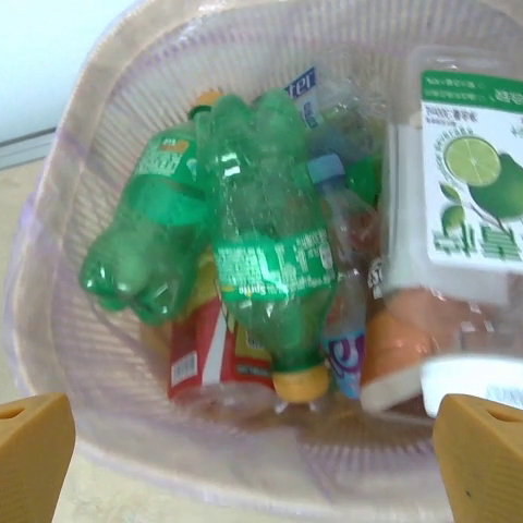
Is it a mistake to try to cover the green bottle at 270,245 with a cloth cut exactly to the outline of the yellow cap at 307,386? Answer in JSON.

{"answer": "yes"}

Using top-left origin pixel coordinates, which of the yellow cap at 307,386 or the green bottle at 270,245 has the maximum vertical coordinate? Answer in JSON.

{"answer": "the yellow cap"}

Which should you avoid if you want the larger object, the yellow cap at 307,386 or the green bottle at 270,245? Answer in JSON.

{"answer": "the yellow cap"}

